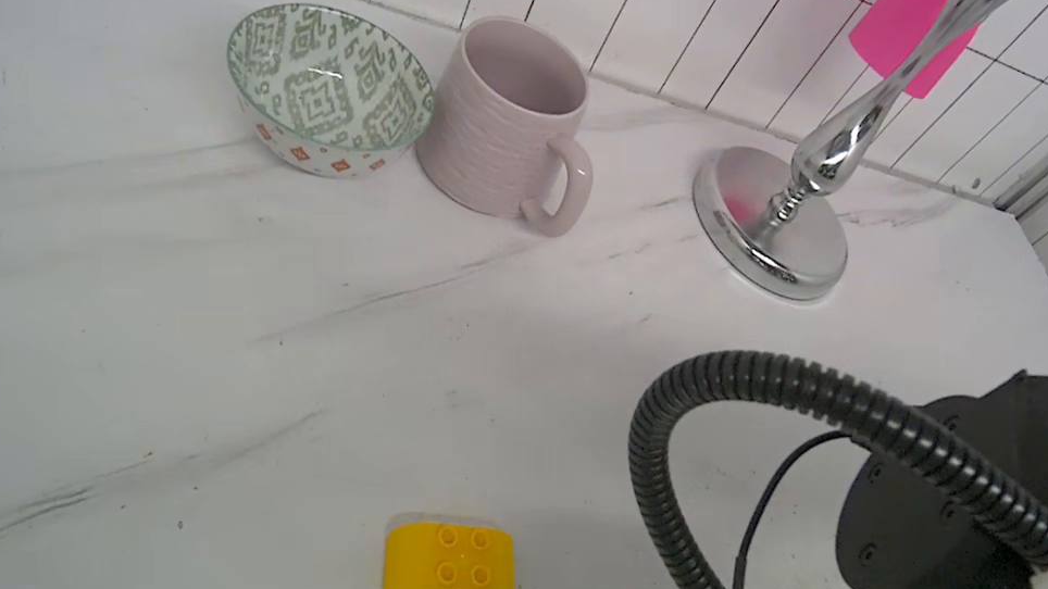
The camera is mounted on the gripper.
Is the lilac mug under 5 centimeters wide? Answer yes or no.
no
Which way does the patterned bowl at [337, 91] need to move, left or right, to be horizontally centred in the photo?
right
Which side of the lilac mug is the patterned bowl at [337, 91] on in the image, left or right?
left
